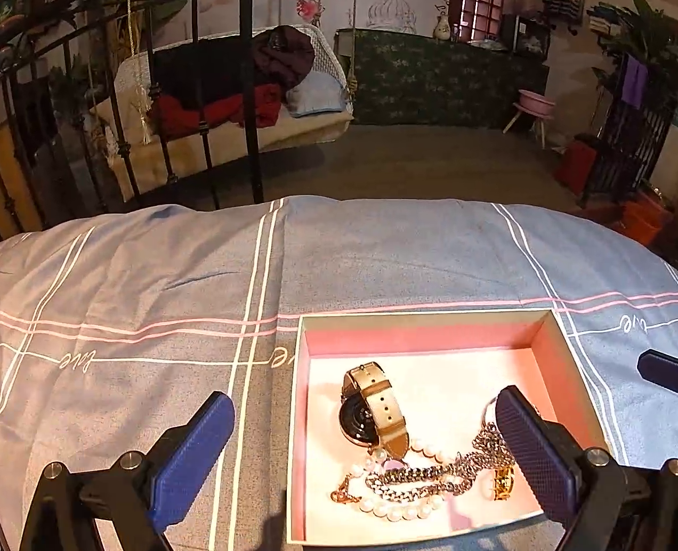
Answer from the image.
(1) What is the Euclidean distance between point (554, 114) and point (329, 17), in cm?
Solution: Point (329, 17) lies at a distance from point (554, 114) of about 214.4 centimetres.
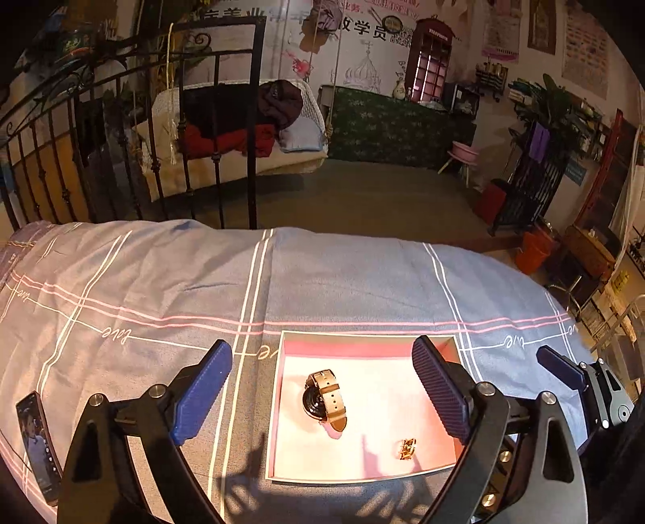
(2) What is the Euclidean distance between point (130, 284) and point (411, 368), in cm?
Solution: Point (411, 368) lies at a distance from point (130, 284) of about 43.7 centimetres.
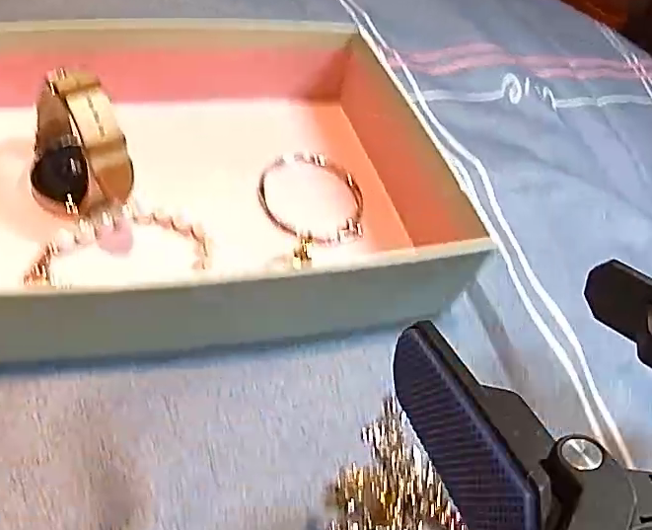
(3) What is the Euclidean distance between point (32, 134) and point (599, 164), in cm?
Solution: Point (599, 164) lies at a distance from point (32, 134) of about 37.6 centimetres.
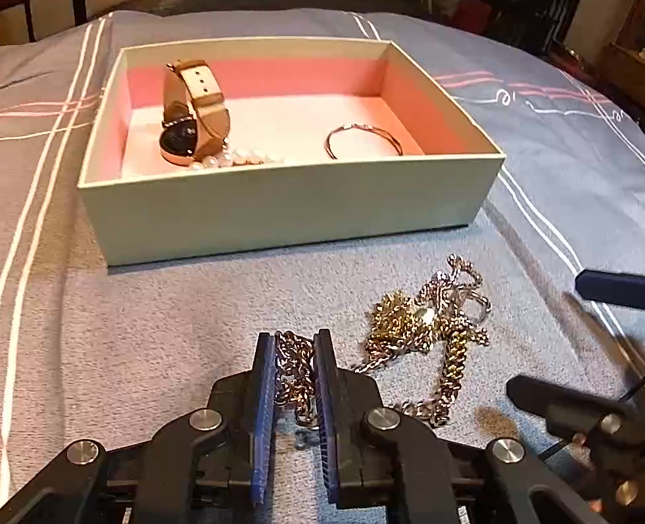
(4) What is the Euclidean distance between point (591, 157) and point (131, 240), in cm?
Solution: Point (131, 240) lies at a distance from point (591, 157) of about 42.2 centimetres.
